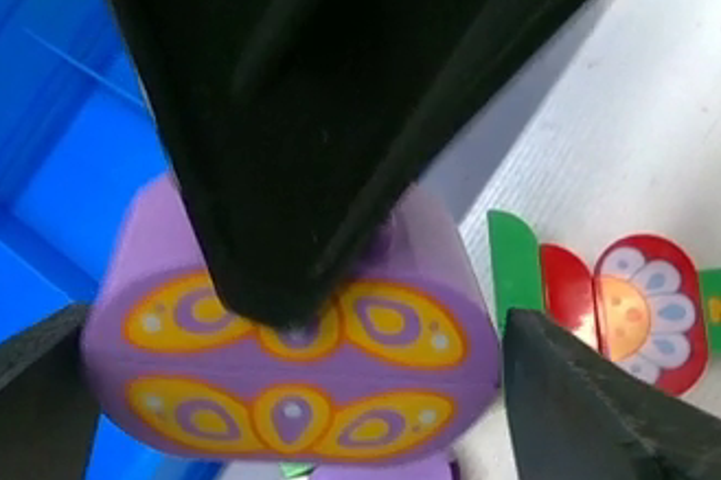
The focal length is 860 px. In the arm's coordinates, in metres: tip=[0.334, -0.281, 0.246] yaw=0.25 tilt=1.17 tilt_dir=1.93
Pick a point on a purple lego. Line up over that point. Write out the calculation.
Purple lego: pixel (388, 375)
Where the gripper would land: (301, 326)
Gap right in the picture ≈ 0.018 m
Gap up in the picture ≈ -0.010 m
Picture right, in the arm's axes = (cos(yaw), sin(yaw)) = (cos(0.25), sin(0.25)) = (0.969, 0.247)
Picture up, in the arm's axes = (-sin(yaw), cos(yaw)) = (-0.247, 0.969)
Move = gap right · picture right + gap up · picture up = 0.018 · (0.969, 0.247) + (-0.010) · (-0.247, 0.969) = (0.020, -0.005) m
Target = tip + move = (0.334, -0.281) + (0.020, -0.005) = (0.354, -0.286) m
Distance to move = √(0.020² + (-0.005)²) = 0.021 m
Lined up before moving (within 0.02 m)? 0.021 ≥ 0.02, so no
